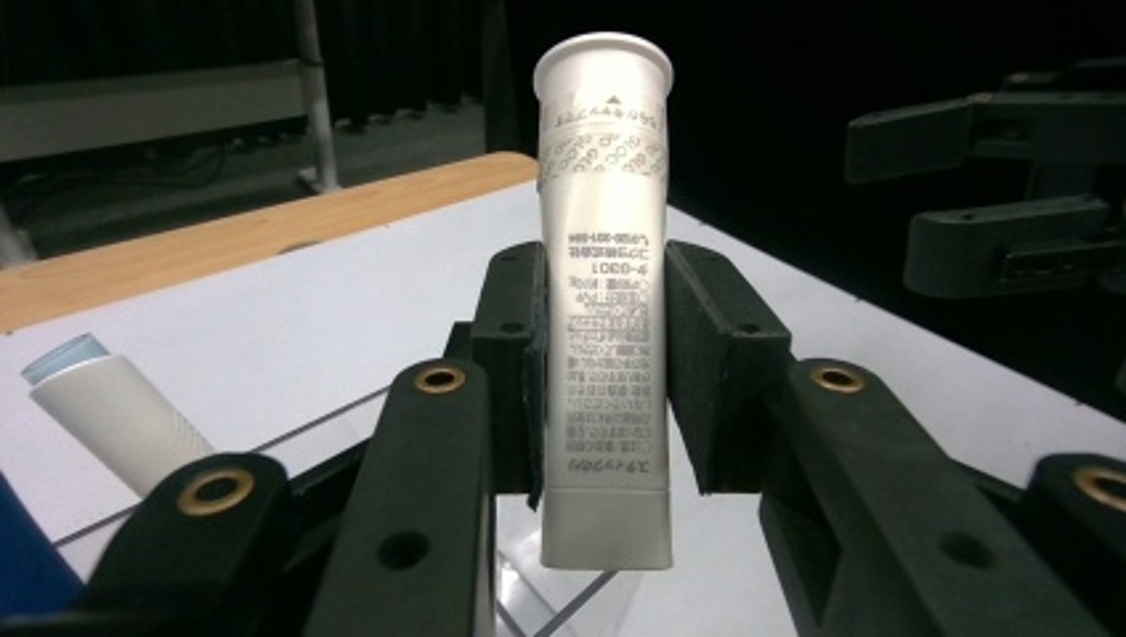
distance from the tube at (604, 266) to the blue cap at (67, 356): 3 in
